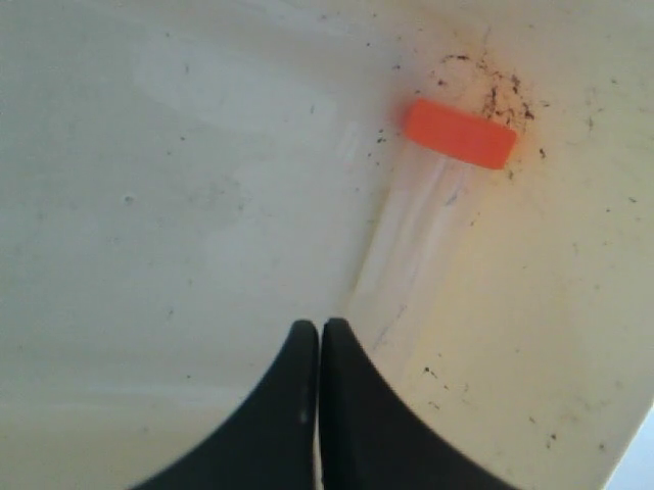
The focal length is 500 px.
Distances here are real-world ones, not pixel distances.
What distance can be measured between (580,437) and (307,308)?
9.3 cm

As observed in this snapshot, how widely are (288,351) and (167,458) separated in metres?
0.11

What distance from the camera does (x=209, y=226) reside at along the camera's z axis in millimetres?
159

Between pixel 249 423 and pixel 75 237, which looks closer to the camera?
pixel 249 423

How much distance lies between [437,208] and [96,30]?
0.12 meters

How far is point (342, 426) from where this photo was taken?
7.5cm

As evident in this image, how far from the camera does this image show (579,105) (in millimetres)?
140

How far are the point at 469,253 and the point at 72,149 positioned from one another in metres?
0.13

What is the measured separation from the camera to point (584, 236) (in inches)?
5.70

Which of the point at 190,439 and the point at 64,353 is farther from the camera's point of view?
the point at 190,439

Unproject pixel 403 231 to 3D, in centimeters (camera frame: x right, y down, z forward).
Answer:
(2.9, 0.3, 18.6)

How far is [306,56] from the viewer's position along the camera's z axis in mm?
151

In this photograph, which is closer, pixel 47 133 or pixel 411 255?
pixel 47 133

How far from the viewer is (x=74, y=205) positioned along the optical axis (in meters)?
0.14

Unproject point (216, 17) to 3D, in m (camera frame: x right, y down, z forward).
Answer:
(-0.030, -0.056, 0.138)

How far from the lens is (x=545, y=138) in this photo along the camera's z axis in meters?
0.16

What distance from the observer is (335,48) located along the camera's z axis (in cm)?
15.3

